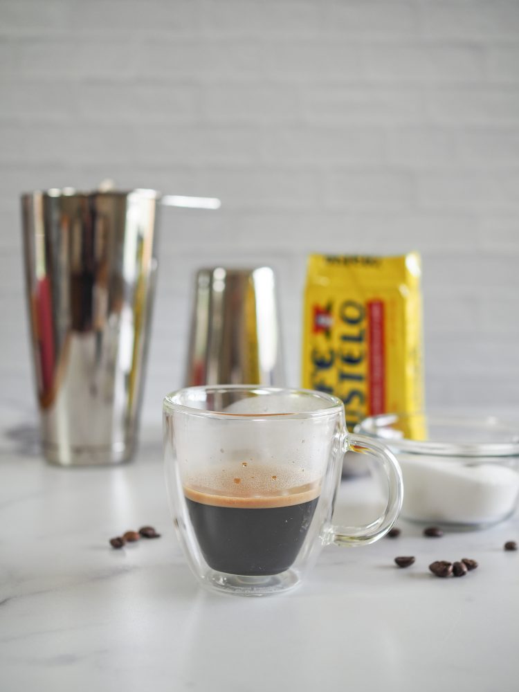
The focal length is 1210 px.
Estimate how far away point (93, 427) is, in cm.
78.7
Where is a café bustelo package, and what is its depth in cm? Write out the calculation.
Location: (365, 332)
Endpoints: (355, 256), (374, 414)
Size in the image = sqrt((374 - 355)**2 + (414 - 256)**2) = 159 px
Real size ~ 10.3 cm
Depth = focal length * real size / size in the image = 1210 * 10.3 / 159 = 78.4 cm
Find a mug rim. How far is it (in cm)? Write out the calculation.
Location: (252, 416)
Endpoints: (162, 401), (342, 405)
Size in the image = sqrt((342 - 162)**2 + (405 - 401)**2) = 180 px
Real size ~ 8.5 cm
Depth = focal length * real size / size in the image = 1210 * 8.5 / 180 = 57.1 cm
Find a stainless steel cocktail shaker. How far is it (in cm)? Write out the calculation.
Location: (88, 317)
Endpoints: (88, 462), (90, 192)
Size in the image = sqrt((90 - 88)**2 + (462 - 192)**2) = 270 px
Real size ~ 17.4 cm
Depth = focal length * real size / size in the image = 1210 * 17.4 / 270 = 78.0 cm
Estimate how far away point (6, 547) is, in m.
0.629
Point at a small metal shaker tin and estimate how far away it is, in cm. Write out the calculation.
Location: (235, 329)
Endpoints: (234, 383), (237, 269)
Size in the image = sqrt((237 - 234)**2 + (383 - 269)**2) = 114 px
Real size ~ 7.4 cm
Depth = focal length * real size / size in the image = 1210 * 7.4 / 114 = 78.5 cm
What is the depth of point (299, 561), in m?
0.584
